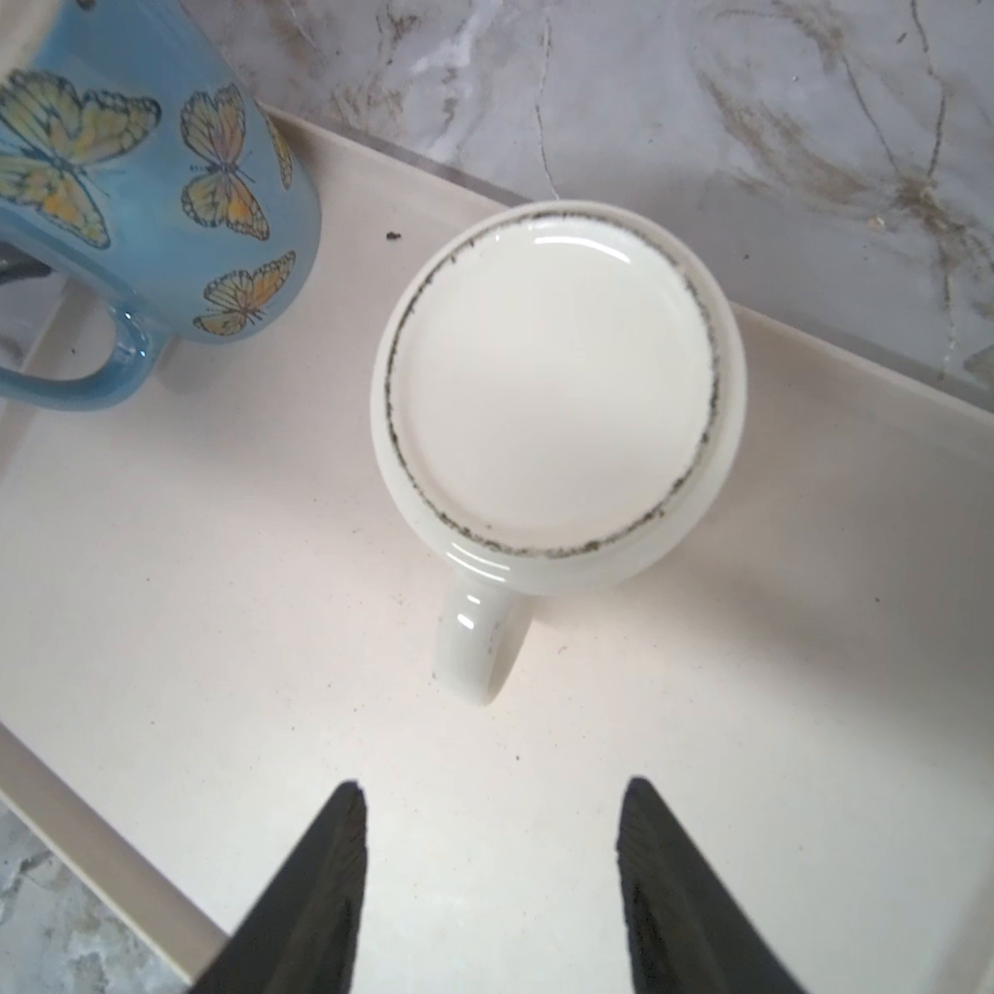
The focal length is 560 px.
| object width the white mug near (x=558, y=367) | 0.08 metres |
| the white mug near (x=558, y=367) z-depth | 0.12 metres |
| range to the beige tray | 0.17 metres |
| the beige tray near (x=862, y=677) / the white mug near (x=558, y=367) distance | 0.13 metres |
